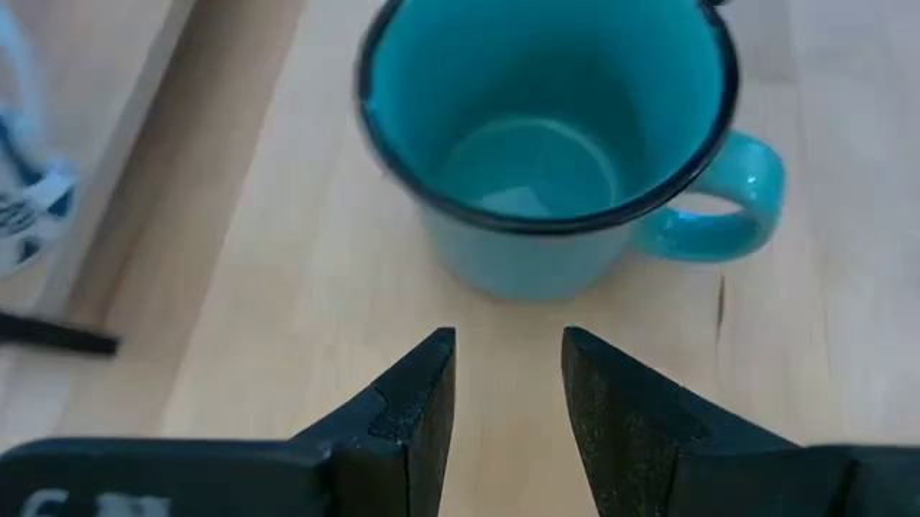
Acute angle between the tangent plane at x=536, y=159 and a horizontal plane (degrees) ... 27°
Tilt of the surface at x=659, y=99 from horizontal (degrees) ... 80°
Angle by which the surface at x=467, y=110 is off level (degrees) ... 78°
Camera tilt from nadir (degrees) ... 21°
